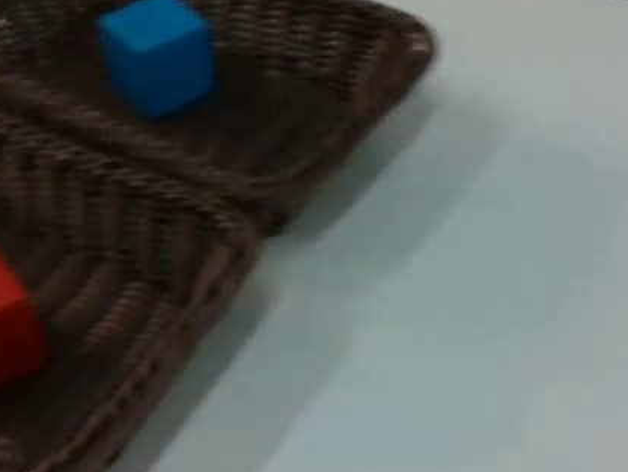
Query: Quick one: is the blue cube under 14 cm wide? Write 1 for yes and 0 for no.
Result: 1
